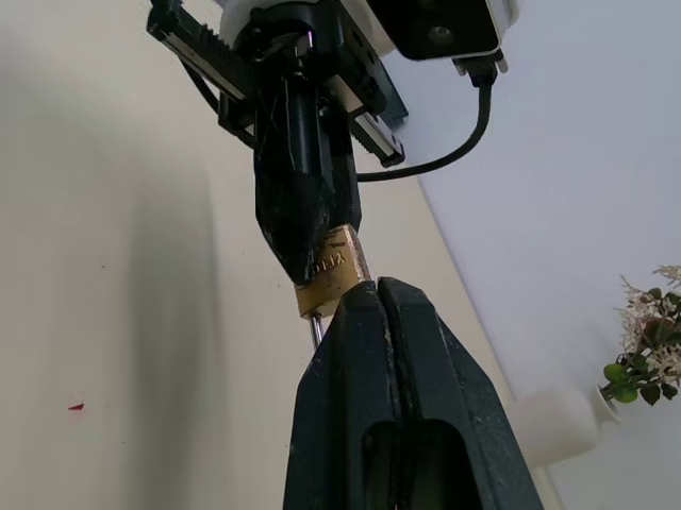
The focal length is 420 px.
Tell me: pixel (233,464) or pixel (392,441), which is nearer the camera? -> pixel (392,441)
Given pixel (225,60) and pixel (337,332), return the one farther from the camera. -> pixel (225,60)
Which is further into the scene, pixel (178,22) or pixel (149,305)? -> pixel (149,305)
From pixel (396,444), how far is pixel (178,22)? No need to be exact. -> 12 cm
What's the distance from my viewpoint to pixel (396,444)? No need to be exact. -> 6 cm
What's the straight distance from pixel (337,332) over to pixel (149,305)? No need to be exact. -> 20 cm
